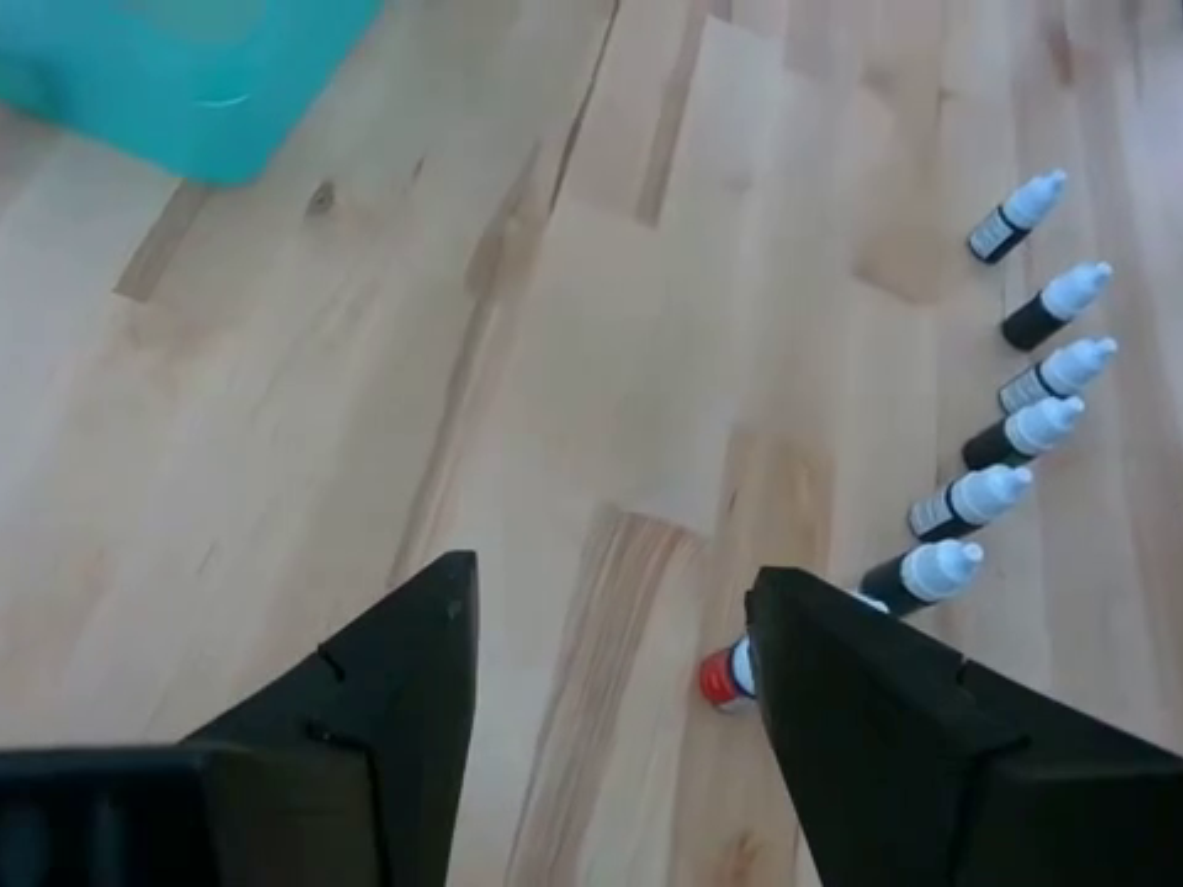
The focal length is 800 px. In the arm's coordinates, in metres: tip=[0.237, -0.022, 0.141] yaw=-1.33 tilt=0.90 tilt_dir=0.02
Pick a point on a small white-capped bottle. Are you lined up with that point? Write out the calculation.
Small white-capped bottle: pixel (989, 491)
Where the gripper would land if it went straight down: (458, 755)
Error right in the image ≈ 0.168 m
Error up in the image ≈ 0.083 m
Image right, in the arm's axes = (cos(yaw), sin(yaw)) = (cos(-1.33), sin(-1.33)) = (0.238, -0.971)
Image up, in the arm's axes = (-sin(yaw), cos(yaw)) = (0.971, 0.238)
Move = error right × image right + error up × image up = 0.168 × (0.238, -0.971) + 0.083 × (0.971, 0.238) = (0.121, -0.143) m
New position = tip + move = (0.237, -0.022) + (0.121, -0.143) = (0.358, -0.165) m
Length of the move = √(0.121² + (-0.143)²) = 0.187 m
Lined up (within 0.02 m)? 0.187 ≥ 0.02, so no
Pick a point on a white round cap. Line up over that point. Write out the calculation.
White round cap: pixel (940, 567)
Where the gripper would land if it went straight down: (458, 755)
Error right in the image ≈ 0.141 m
Error up in the image ≈ 0.053 m
Image right, in the arm's axes = (cos(yaw), sin(yaw)) = (cos(-1.33), sin(-1.33)) = (0.238, -0.971)
Image up, in the arm's axes = (-sin(yaw), cos(yaw)) = (0.971, 0.238)
Move = error right × image right + error up × image up = 0.141 × (0.238, -0.971) + 0.053 × (0.971, 0.238) = (0.085, -0.124) m
New position = tip + move = (0.237, -0.022) + (0.085, -0.124) = (0.322, -0.146) m
Length of the move = √(0.085² + (-0.124)²) = 0.150 m
Lined up before moving (within 0.02 m)? 0.150 ≥ 0.02, so no
